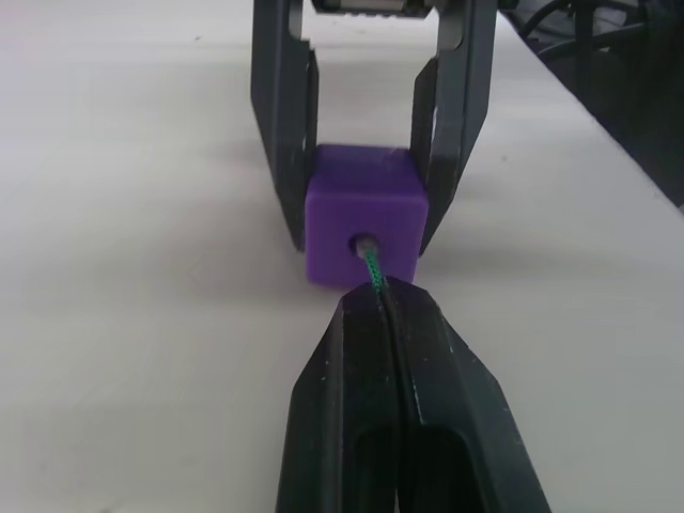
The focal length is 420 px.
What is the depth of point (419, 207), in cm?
10.0
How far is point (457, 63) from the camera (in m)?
0.09
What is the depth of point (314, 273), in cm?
11.1
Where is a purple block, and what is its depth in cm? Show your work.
Pixel: (367, 191)
Endpoints: (306, 214), (424, 219)
Size in the image = √((424 - 306)² + (219 - 214)²) = 118 px
Actual size ≈ 2.9 cm
Distance = focal length × actual size / size in the image = 420 × 2.9 / 118 = 10.3 cm
